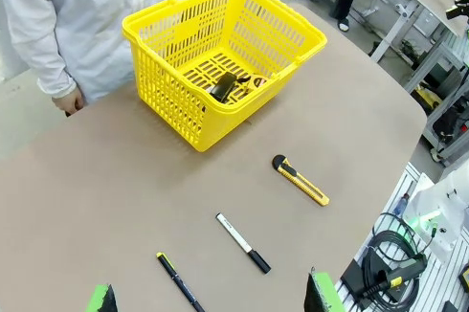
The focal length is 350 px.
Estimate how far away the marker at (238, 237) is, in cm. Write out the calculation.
Real size: about 13.7 cm
Edge pixels: (217, 214), (268, 271)
Size in the image = sqrt((268 - 217)^2 + (271 - 214)^2) = 76 px
Depth = focal length * real size / size in the image = 350 * 13.7 / 76 = 63.1 cm
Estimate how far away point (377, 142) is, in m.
0.791
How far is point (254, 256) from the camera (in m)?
0.591
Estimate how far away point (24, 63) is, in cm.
185.6
